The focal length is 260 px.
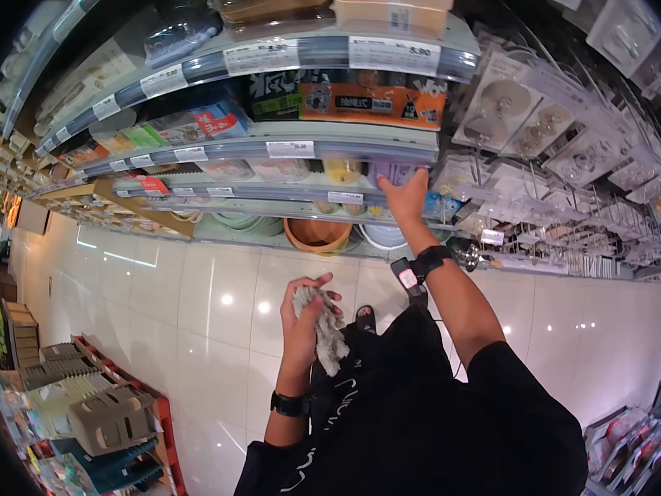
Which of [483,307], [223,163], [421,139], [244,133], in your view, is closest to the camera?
[483,307]

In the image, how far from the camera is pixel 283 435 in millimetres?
316

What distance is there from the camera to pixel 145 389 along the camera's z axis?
55.16 inches

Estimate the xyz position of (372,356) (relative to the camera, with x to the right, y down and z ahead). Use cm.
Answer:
(8.5, 22.7, 49.4)

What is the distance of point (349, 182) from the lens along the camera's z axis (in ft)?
2.072

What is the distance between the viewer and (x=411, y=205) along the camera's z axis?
41.4 centimetres

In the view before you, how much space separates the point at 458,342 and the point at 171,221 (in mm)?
1372

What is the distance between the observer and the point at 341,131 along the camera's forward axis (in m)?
0.424

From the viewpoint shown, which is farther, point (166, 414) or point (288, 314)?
point (166, 414)

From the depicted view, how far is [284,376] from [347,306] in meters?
1.104

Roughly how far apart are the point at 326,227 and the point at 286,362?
1.043m

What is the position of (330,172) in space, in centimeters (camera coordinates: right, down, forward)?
(-0.1, -18.8, 61.7)

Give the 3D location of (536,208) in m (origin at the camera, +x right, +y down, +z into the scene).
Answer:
(0.553, -0.106, 0.515)

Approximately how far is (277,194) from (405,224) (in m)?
0.442

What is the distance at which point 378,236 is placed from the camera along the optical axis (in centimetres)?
105.3

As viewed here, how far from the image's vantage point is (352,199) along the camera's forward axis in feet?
2.107

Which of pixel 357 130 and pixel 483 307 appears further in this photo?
pixel 357 130

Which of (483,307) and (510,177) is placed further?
(510,177)

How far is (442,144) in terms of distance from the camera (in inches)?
20.45

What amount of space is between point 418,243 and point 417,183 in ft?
0.369

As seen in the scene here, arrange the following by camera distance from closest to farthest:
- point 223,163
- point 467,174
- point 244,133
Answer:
1. point 244,133
2. point 467,174
3. point 223,163

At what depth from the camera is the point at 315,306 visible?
0.337m

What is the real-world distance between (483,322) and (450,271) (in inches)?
3.70
